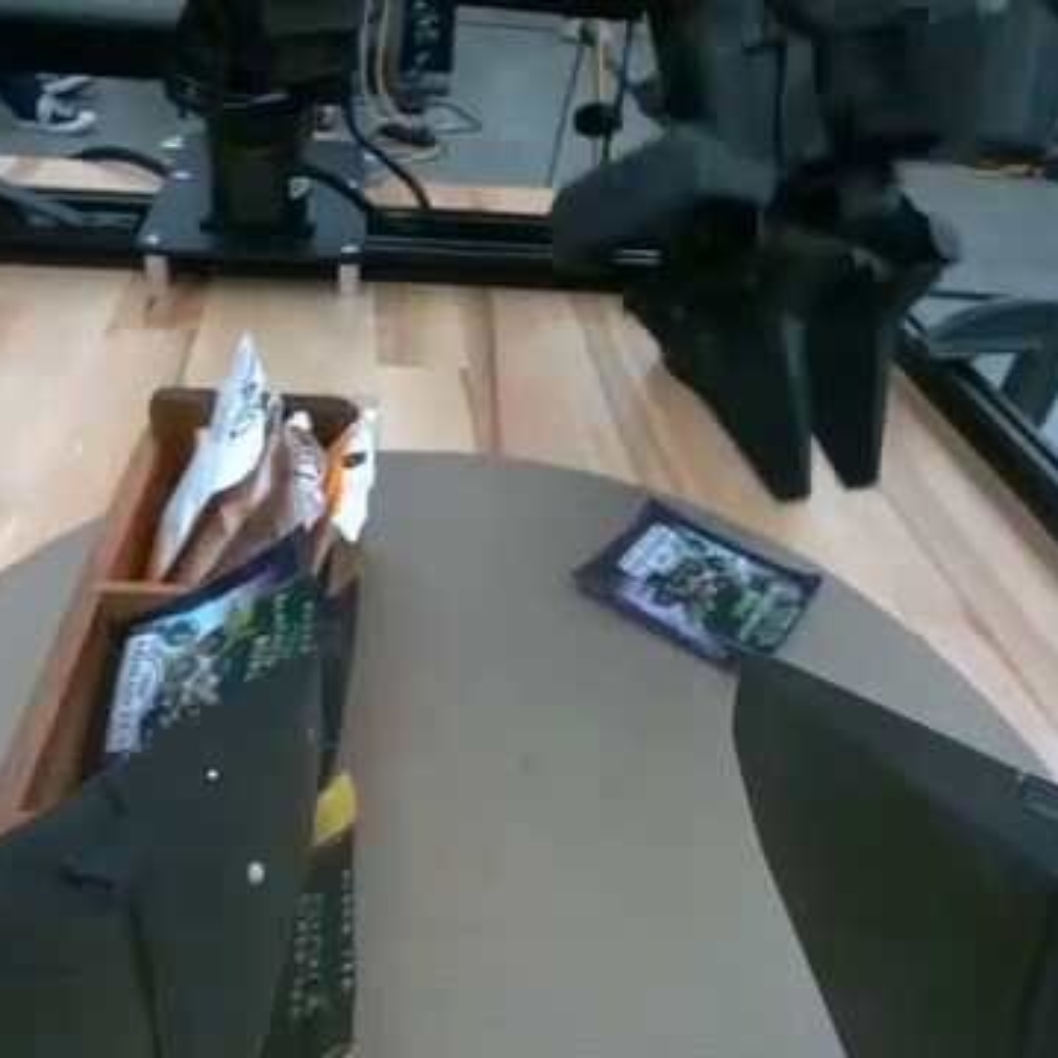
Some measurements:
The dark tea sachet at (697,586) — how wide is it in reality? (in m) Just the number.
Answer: 0.075
